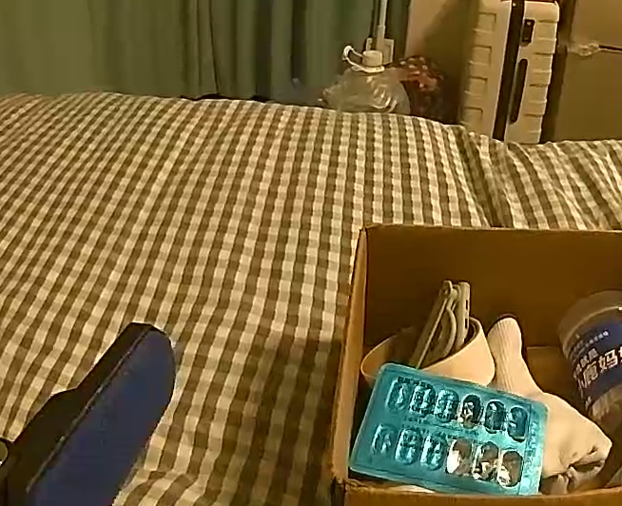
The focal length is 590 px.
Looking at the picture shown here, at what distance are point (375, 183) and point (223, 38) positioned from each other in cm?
194.7

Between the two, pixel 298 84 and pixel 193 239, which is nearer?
pixel 193 239

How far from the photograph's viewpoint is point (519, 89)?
1736 millimetres

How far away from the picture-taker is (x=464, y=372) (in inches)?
12.91

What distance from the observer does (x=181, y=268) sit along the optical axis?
19.53 inches

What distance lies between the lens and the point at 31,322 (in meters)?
0.443

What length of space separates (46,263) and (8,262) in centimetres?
4.7

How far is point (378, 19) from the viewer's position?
7.076 feet

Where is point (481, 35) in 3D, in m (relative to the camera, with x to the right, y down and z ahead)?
(0.519, -0.669, 1.669)

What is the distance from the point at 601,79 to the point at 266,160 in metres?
1.536

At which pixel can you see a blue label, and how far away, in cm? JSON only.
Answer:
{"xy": [612, 361], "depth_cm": 33.1}

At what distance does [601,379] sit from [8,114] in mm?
775

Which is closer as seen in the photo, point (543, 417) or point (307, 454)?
point (543, 417)

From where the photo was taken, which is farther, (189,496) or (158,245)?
(158,245)

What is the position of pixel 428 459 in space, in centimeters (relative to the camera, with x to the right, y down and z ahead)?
(5.7, 10.9, 28.8)

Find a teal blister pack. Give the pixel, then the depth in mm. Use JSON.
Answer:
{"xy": [447, 430], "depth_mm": 297}

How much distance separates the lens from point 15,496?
0.070 meters

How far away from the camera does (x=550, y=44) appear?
64.20 inches

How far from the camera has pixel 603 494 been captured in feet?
0.707
